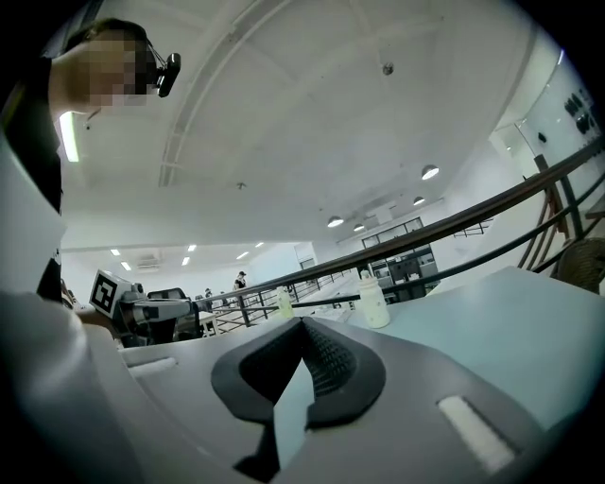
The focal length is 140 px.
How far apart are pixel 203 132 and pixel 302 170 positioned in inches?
97.22

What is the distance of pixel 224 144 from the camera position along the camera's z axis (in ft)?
7.111

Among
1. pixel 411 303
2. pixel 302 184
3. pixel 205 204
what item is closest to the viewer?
pixel 411 303

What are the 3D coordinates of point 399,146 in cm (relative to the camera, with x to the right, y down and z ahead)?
(282.4, -286.6, 314.5)

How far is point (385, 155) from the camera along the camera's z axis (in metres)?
3.530

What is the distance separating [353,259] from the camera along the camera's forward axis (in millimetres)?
726

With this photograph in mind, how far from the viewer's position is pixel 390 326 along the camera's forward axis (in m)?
0.381

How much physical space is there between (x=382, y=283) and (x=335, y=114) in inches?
322.67

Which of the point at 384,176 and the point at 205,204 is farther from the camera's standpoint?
the point at 384,176

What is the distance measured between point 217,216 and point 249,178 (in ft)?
4.225

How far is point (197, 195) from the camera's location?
292.9 cm

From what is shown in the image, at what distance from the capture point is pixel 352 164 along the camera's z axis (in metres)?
3.791

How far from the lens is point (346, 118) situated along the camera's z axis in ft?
7.725

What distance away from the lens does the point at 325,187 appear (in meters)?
4.581

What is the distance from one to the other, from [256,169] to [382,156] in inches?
142.92

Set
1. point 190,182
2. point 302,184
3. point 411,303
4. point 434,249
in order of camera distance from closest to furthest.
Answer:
1. point 411,303
2. point 190,182
3. point 302,184
4. point 434,249

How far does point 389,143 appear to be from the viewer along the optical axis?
3.079 m

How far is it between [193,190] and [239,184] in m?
1.399

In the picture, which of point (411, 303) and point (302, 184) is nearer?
point (411, 303)

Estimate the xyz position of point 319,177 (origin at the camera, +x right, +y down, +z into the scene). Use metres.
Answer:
(0.571, -2.063, 4.050)

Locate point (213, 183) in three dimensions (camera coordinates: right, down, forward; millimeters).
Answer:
(-2101, -1484, 2965)

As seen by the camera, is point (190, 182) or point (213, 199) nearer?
point (190, 182)

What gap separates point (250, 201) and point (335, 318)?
4048 mm
